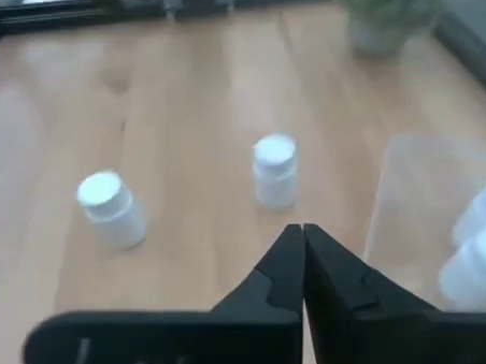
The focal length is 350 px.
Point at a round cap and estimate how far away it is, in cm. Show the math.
Position in the image: (274, 148)
Edge pixels: (254, 153), (295, 153)
Size in pixels = 295 - 254 = 41 px
Real size ≈ 3.6 cm
Depth = focal length * real size / size in pixels = 350 * 3.6 / 41 = 30.7 cm
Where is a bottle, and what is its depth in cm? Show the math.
Position in the image: (114, 215)
Edge pixels: (92, 175), (131, 246)
Size in pixels = sqrt((131 - 92)^2 + (246 - 175)^2) = 81 px
Real size ≈ 7.4 cm
Depth = focal length * real size / size in pixels = 350 * 7.4 / 81 = 32.0 cm
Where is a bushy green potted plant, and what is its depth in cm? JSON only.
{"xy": [389, 15], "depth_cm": 44.3}
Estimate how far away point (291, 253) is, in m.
0.082
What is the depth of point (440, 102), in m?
0.449
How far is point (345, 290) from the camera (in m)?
0.066
